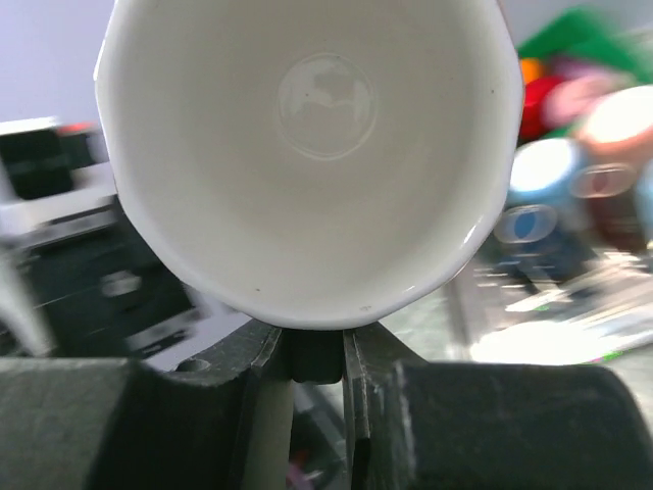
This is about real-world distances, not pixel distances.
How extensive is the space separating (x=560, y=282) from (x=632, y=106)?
200mm

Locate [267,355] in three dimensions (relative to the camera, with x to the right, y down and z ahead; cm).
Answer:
(-1.4, 2.4, 8.5)

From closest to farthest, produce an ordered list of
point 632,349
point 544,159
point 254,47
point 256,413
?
point 256,413 → point 254,47 → point 632,349 → point 544,159

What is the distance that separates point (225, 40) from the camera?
89 mm

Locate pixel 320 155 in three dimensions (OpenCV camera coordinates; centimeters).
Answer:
(-0.4, -2.4, 11.0)

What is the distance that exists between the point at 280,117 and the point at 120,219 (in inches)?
7.03

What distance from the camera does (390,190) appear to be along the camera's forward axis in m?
0.099

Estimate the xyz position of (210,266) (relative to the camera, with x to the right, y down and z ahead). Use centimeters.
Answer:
(-2.7, 0.5, 8.8)

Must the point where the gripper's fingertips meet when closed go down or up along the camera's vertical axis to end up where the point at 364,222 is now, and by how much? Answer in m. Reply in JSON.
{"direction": "up", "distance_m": 0.024}

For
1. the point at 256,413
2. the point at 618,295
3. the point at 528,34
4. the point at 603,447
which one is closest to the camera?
the point at 603,447

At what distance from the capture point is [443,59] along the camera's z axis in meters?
0.082

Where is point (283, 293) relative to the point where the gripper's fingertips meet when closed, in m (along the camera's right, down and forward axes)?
(-0.006, -0.007, -0.059)

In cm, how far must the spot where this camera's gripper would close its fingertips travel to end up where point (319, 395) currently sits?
55.9

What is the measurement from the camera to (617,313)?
407mm

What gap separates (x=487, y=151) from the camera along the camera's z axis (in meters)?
0.079

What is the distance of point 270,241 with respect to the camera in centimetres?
9.6

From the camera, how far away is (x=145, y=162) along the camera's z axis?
0.083m

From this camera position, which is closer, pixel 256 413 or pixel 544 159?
pixel 256 413

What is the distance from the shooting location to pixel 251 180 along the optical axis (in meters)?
0.101

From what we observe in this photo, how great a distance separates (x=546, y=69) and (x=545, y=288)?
0.356m

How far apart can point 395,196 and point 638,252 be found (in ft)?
1.474

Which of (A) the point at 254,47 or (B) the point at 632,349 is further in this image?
(B) the point at 632,349

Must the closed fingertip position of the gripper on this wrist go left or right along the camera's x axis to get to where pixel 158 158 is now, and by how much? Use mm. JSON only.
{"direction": "left", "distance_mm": 32}

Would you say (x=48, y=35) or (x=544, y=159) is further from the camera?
(x=48, y=35)

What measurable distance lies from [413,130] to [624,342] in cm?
41.4

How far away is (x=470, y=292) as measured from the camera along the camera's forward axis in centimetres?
55.0

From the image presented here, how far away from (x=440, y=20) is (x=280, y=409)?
0.095m
